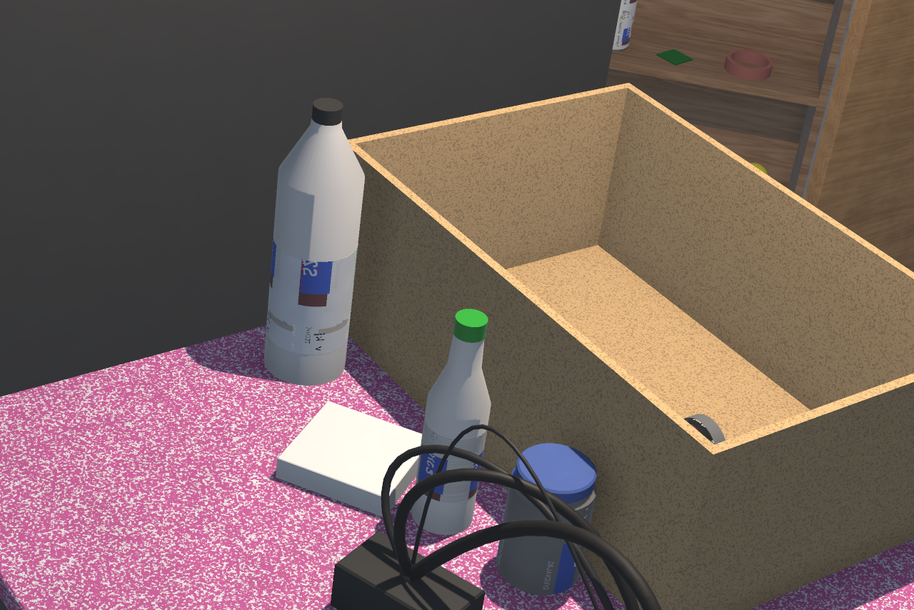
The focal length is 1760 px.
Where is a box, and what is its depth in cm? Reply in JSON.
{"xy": [349, 457], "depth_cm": 173.4}
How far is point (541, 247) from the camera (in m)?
2.132
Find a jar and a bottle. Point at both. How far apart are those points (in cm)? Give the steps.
Jar: at (545, 554), depth ≈ 160.2 cm
Bottle: at (314, 252), depth ≈ 178.1 cm
Gap in the image plane ≈ 36.0 cm
Depth gap = 178.1 - 160.2 = 17.9 cm
Total distance = sqrt(gap in the image plane^2 + depth gap^2) = sqrt(36.0^2 + 17.9^2) = 40.2 cm
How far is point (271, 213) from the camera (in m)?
2.287
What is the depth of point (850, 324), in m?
1.861
